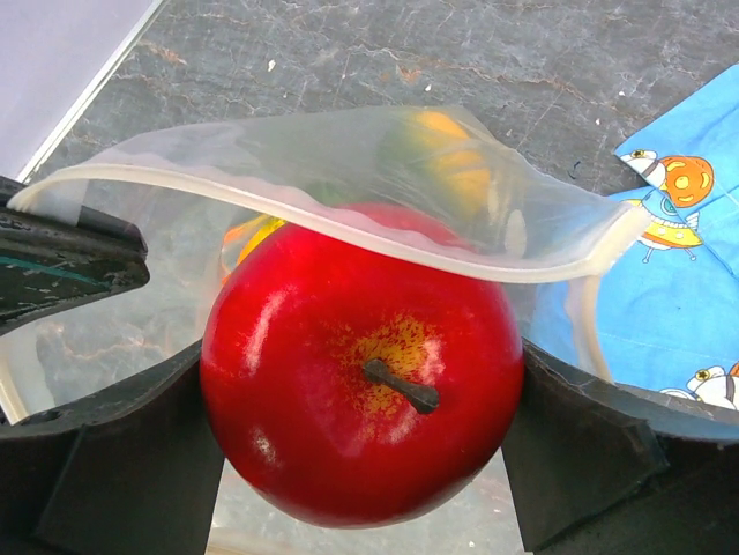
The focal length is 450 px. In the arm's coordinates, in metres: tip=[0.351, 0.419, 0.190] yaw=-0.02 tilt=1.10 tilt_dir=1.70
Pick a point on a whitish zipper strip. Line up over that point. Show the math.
Whitish zipper strip: pixel (346, 221)
Spot straight below the gripper: (363, 329)
Offset right in the image ≈ 0.013 m, ignoring height (the point only appears left of the landing spot because of the viewpoint)
Offset up in the image ≈ 0.019 m
Image right, in the arm's axes = (cos(yaw), sin(yaw)) = (cos(-0.02), sin(-0.02)) = (1.000, -0.020)
Image up, in the arm's axes = (-sin(yaw), cos(yaw)) = (0.020, 1.000)
Move = offset right × image right + offset up × image up = 0.013 × (1.000, -0.020) + 0.019 × (0.020, 1.000) = (0.013, 0.019) m
Goal = tip + move = (0.351, 0.419) + (0.013, 0.019) = (0.364, 0.438) m
Distance to move = √(0.013² + 0.019²) = 0.023 m
Lined up before the move (within 0.02 m)? 0.023 ≥ 0.02, so no
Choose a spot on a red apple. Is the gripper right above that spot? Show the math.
Red apple: pixel (358, 394)
Spot straight below the gripper: (363, 329)
Offset right in the image ≈ 0.015 m
Offset up in the image ≈ -0.018 m
Image right, in the arm's axes = (cos(yaw), sin(yaw)) = (cos(-0.02), sin(-0.02)) = (1.000, -0.020)
Image up, in the arm's axes = (-sin(yaw), cos(yaw)) = (0.020, 1.000)
Move = offset right × image right + offset up × image up = 0.015 × (1.000, -0.020) + (-0.018) × (0.020, 1.000) = (0.015, -0.018) m
Goal = tip + move = (0.351, 0.419) + (0.015, -0.018) = (0.366, 0.401) m
Distance to move = √(0.015² + (-0.018)²) = 0.023 m
Lined up (within 0.02 m)? 0.023 ≥ 0.02, so no
